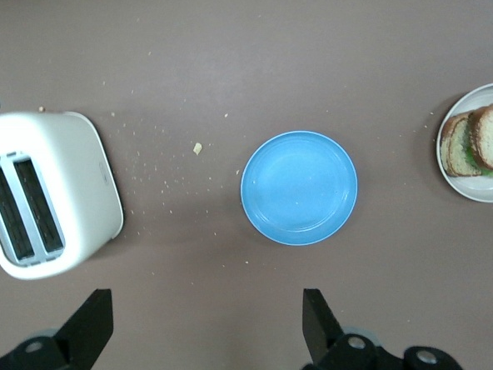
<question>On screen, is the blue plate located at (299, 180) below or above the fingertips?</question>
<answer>above</answer>
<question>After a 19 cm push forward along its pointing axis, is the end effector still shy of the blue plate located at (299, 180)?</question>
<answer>yes</answer>
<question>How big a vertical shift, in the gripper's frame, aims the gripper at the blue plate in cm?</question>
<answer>up: 1.5 cm</answer>
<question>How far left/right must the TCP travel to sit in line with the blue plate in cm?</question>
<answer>right: 13.2 cm</answer>
